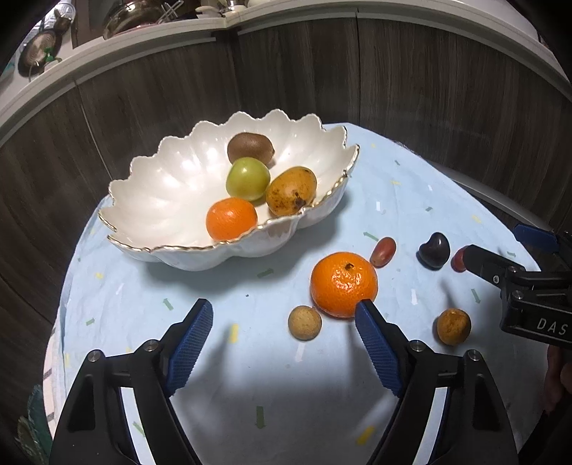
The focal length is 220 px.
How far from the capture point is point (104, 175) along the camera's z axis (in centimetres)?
35.6

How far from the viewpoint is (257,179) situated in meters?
0.211

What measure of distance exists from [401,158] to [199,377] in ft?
1.200

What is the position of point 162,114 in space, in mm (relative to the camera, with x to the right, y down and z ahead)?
(-295, -314, 410)

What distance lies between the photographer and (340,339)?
0.134 m

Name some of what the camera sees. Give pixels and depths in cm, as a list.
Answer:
- scalloped bowl (161,200): 25.4 cm

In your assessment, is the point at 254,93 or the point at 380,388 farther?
the point at 254,93

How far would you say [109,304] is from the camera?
16.3 cm

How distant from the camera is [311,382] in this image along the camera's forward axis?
11.6cm

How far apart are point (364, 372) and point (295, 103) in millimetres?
578

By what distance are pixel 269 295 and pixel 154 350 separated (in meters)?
0.108

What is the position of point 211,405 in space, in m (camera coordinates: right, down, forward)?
(-0.046, 0.104, 0.108)

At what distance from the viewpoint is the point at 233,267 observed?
18.7 cm

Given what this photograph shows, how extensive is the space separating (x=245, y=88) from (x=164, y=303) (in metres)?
0.632

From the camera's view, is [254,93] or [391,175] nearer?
[391,175]

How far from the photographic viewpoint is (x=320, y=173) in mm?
241

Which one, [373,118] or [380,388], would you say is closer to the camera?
[380,388]

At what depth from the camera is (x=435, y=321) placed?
0.127 metres
